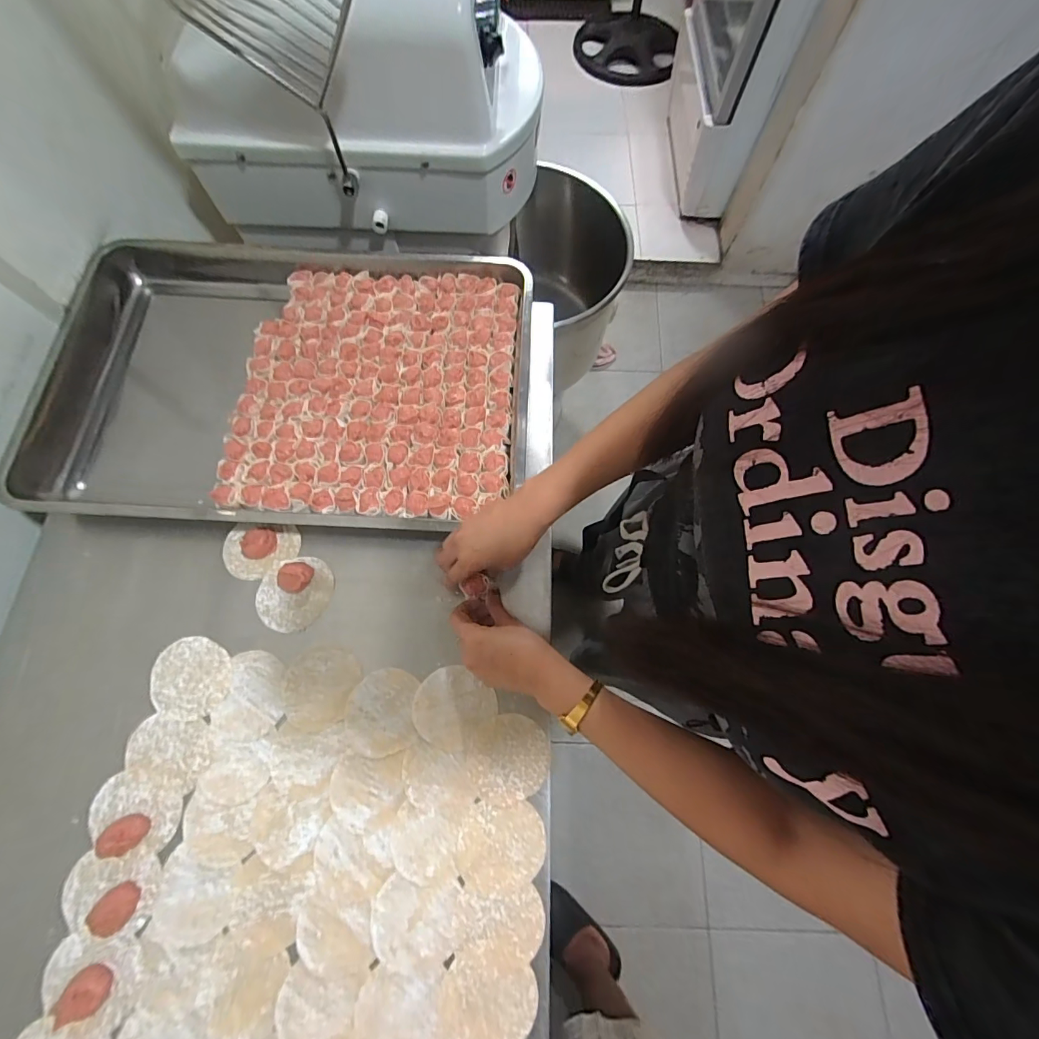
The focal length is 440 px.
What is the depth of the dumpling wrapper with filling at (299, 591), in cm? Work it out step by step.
Opposite edges: (255, 595), (332, 595)
Physical size ≈ 8.7 cm
Apparent size = 332 − 255 = 77 px
Distance from the camera = focal length × physical size / apparent size = 440 × 8.7 / 77 = 49.7 cm
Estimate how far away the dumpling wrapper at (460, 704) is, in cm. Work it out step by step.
Opposite edges: (455, 665), (455, 753)
Physical size ≈ 9.5 cm
Apparent size = 753 − 665 = 88 px
Distance from the camera = focal length × physical size / apparent size = 440 × 9.5 / 88 = 47.5 cm
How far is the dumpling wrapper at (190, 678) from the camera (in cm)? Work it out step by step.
Opposite edges: (191, 636), (191, 720)
Physical size ≈ 9.1 cm
Apparent size = 720 − 636 = 84 px
Distance from the camera = focal length × physical size / apparent size = 440 × 9.1 / 84 = 47.7 cm
